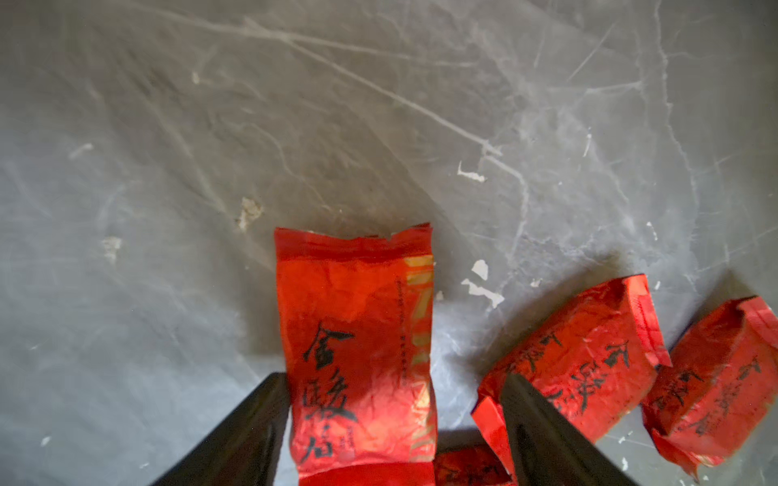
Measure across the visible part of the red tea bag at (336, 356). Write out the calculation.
True size ≈ 4.7 cm
Opposite edges: (285, 358), (429, 354)
Size in the image = sqrt((429 - 285)^2 + (358 - 354)^2) = 144 px
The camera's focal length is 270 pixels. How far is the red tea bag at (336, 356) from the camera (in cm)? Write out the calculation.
Depth = focal length * true size / size in the image = 270 * 4.7 / 144 = 8.8 cm
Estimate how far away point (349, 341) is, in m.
0.088
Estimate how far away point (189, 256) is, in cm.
9.5
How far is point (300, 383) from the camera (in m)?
0.087
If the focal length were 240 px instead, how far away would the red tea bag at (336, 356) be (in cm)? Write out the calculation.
Depth = focal length * true size / size in the image = 240 * 4.7 / 144 = 7.8 cm
